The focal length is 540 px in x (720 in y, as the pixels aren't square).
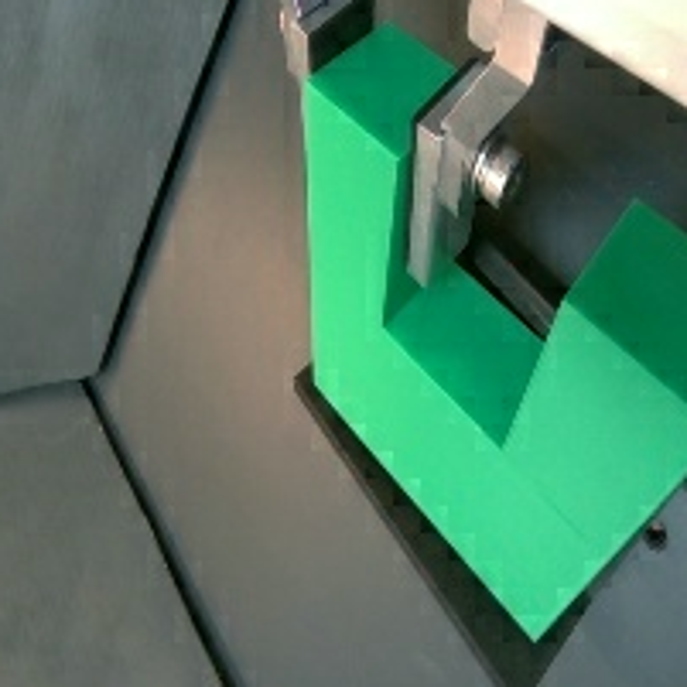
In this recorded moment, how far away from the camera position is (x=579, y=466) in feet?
0.376

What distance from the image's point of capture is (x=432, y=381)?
0.143 metres

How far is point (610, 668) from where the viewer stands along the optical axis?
19.1cm

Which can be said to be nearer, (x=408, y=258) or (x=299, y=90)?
(x=408, y=258)

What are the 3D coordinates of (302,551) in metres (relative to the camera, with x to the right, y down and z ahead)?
(-0.020, 0.078, 0.271)

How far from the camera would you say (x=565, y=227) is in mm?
194

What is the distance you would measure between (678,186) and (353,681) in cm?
20.9

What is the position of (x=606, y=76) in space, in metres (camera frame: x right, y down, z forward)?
(0.094, -0.071, 0.183)

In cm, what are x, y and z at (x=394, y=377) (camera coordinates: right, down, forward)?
(1.5, 0.7, 15.5)

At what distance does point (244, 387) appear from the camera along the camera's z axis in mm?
291

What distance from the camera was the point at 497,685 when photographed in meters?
0.178

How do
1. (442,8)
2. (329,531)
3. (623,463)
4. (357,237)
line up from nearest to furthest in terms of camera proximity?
(623,463)
(357,237)
(442,8)
(329,531)

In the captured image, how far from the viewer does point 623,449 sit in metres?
0.103

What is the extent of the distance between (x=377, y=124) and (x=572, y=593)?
10.3cm

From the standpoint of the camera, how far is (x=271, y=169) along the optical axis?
0.902 ft

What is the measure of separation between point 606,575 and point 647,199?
9.9 cm

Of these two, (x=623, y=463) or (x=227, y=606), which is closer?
(x=623, y=463)

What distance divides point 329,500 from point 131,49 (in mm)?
210

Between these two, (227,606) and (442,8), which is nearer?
(442,8)

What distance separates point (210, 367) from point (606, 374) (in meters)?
0.242

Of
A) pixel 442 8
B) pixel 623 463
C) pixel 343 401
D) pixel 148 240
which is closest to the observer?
pixel 623 463

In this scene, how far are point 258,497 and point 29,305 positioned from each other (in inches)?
7.07

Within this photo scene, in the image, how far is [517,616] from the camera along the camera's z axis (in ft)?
0.554
